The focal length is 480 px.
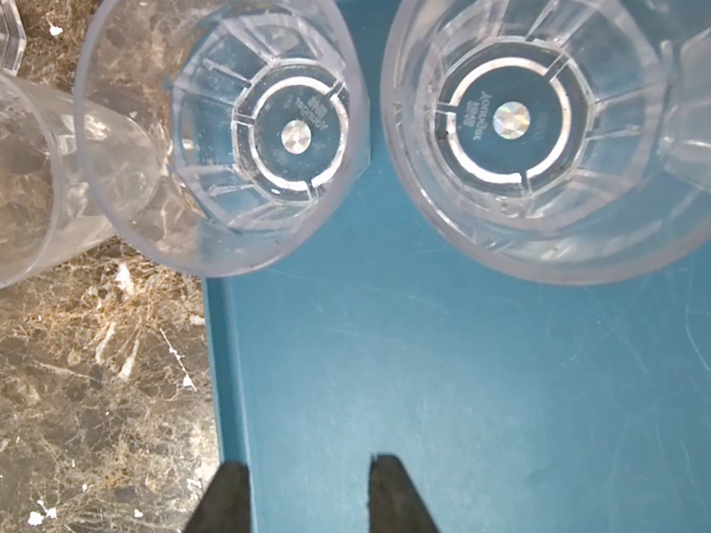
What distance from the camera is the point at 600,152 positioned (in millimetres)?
181

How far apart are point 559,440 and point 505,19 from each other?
15.9cm

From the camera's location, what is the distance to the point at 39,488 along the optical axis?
0.271 m

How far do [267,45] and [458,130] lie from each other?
83 mm

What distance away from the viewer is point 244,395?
9.31 inches

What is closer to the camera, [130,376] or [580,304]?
[580,304]

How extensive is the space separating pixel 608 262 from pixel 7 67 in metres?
0.274

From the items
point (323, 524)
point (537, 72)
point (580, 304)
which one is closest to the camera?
point (537, 72)

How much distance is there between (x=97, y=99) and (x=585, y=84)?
171 mm

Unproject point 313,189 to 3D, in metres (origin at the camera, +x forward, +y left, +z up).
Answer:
(0.208, 0.019, 0.032)

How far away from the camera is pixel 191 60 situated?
157mm

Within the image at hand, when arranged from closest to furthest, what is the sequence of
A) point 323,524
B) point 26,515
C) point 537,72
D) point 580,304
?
1. point 537,72
2. point 580,304
3. point 323,524
4. point 26,515

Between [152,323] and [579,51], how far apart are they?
220 mm

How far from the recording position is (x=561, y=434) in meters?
0.219

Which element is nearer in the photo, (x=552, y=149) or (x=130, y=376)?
(x=552, y=149)

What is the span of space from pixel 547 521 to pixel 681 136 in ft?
0.532

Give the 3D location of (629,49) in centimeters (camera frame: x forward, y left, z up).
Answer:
(15.3, -8.4, 6.3)

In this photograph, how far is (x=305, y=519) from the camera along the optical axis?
24.4 cm

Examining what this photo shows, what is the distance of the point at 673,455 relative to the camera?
0.705 ft

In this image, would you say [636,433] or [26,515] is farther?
[26,515]

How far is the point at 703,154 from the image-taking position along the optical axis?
123mm

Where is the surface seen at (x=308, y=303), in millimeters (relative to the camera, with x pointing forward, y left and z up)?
(223, 23, -15)

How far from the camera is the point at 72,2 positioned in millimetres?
214
